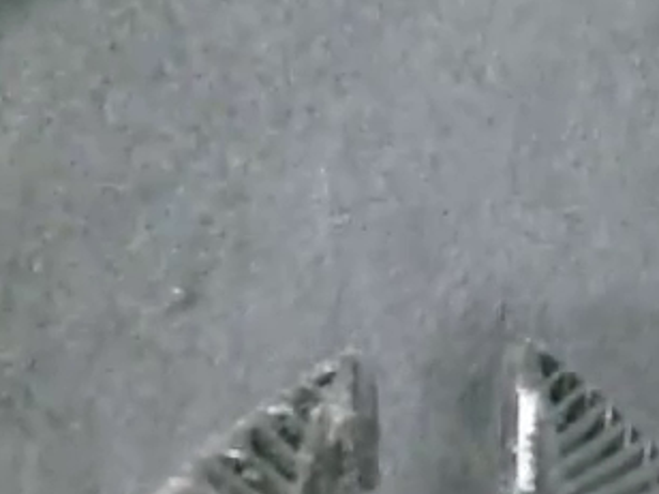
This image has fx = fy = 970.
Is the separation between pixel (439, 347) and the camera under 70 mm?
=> Nope.
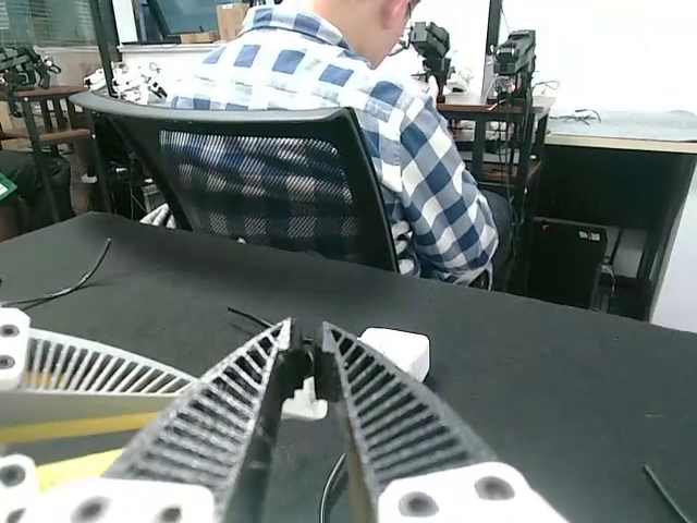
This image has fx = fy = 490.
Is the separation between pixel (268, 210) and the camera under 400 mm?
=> Nope.
